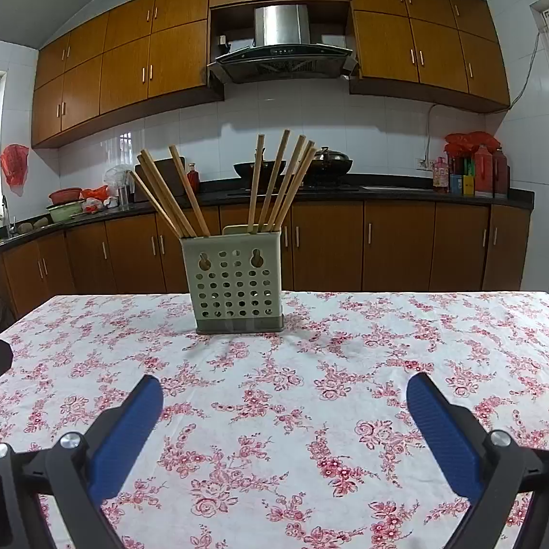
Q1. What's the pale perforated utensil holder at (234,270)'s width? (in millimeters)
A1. The real width of the pale perforated utensil holder at (234,270) is roughly 124 millimeters.

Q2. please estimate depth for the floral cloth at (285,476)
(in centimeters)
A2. Looking through the camera, the floral cloth at (285,476) is about 19.6 centimeters away.

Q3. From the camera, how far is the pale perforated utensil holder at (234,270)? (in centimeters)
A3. Looking through the camera, the pale perforated utensil holder at (234,270) is about 37.4 centimeters away.

